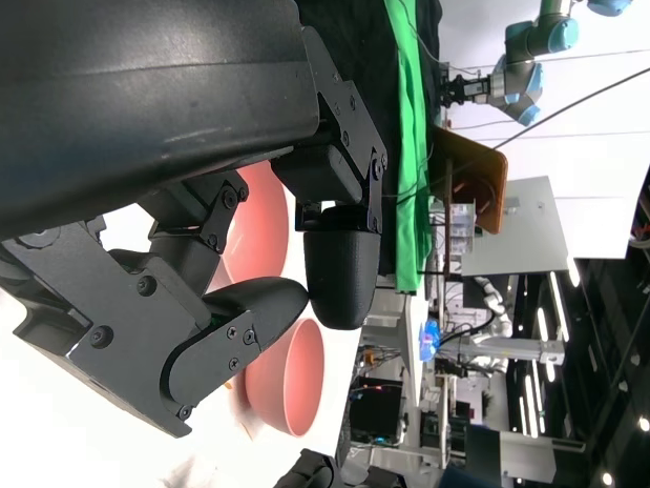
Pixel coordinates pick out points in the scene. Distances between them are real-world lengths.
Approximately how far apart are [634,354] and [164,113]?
507.1 cm

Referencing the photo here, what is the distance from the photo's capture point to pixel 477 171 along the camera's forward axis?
117.1cm

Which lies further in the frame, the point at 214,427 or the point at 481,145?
the point at 481,145

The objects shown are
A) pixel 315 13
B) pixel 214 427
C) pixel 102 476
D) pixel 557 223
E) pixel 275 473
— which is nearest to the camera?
pixel 102 476

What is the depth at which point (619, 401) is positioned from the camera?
4270mm

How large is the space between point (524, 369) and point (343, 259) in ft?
18.995

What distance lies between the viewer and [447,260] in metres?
1.140

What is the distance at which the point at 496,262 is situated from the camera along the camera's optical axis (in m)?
1.490

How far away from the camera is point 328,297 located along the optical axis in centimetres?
14.3

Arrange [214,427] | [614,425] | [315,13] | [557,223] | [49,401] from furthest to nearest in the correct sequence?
[614,425] → [557,223] → [315,13] → [214,427] → [49,401]

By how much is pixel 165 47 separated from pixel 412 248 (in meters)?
1.095

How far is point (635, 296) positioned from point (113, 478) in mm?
4880

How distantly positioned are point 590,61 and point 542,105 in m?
0.264

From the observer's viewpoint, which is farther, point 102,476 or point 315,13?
point 315,13

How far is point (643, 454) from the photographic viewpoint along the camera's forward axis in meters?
3.851

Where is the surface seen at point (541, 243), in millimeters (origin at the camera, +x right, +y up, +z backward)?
(782, 2, -1493)

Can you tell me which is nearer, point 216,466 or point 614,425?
point 216,466

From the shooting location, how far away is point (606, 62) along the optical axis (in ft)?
6.167

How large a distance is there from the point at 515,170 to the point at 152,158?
96.30 inches

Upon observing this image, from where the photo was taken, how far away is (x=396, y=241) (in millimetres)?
1111

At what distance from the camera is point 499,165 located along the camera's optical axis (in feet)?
3.651

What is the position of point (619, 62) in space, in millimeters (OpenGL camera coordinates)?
(1339, 826, -1864)

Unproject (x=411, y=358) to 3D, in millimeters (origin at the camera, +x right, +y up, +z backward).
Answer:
(319, -423, -1542)
